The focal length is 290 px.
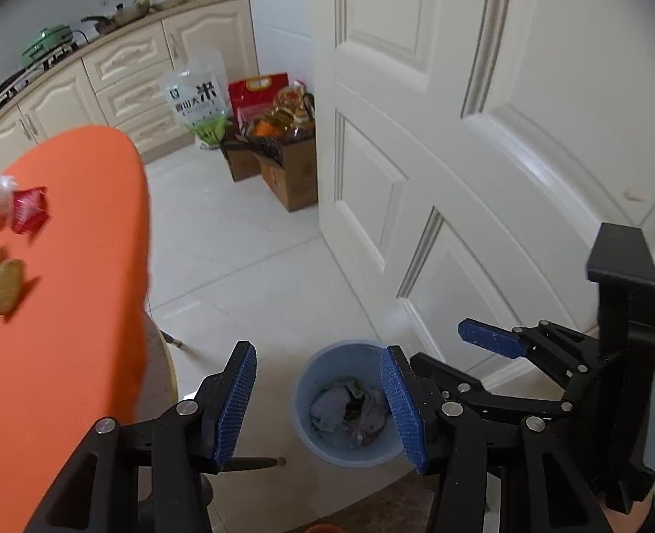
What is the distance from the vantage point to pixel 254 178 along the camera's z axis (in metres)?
1.213

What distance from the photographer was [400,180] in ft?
1.452

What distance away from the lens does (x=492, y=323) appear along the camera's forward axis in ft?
1.139

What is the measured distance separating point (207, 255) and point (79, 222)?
2.920 feet

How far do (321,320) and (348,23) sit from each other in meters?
0.737

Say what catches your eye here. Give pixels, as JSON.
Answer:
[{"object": "blue bin", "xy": [315, 373]}]

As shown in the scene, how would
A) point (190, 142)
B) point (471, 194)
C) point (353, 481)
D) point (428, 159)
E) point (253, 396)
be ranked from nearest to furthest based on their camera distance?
1. point (471, 194)
2. point (428, 159)
3. point (353, 481)
4. point (253, 396)
5. point (190, 142)

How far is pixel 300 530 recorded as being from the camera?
522 mm

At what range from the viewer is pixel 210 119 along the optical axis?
1228 millimetres

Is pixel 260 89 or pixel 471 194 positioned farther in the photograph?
pixel 260 89

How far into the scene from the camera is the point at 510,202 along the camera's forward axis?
24.8 centimetres

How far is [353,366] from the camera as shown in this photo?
647 millimetres

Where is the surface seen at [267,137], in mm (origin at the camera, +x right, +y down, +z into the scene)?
(-191, -419, 898)

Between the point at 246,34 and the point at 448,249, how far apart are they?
137.1 cm

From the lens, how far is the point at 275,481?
598 millimetres

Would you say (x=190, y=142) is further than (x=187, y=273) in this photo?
Yes

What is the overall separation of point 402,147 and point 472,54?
7.53 inches

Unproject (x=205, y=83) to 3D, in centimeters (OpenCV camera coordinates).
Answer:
(-54.6, -84.0, 110.2)
